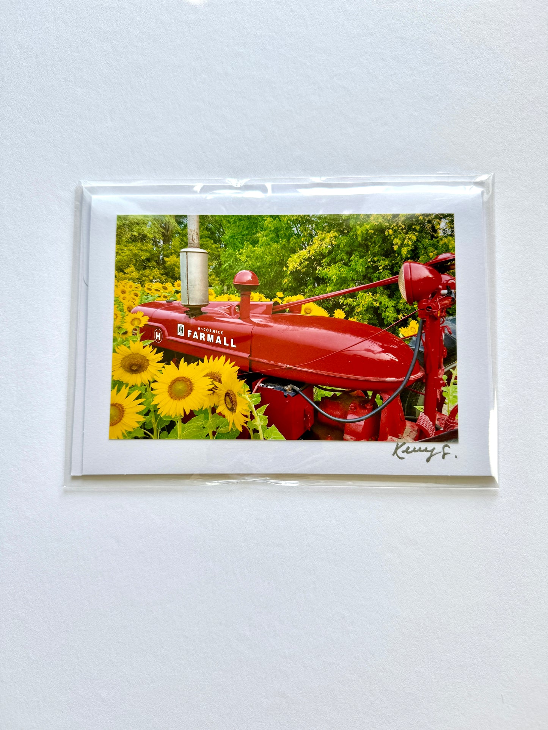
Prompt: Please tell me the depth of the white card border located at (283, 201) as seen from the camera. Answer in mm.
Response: 237 millimeters.

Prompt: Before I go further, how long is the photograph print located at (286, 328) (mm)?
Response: 146 millimeters.

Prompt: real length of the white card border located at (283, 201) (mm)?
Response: 178 millimeters.

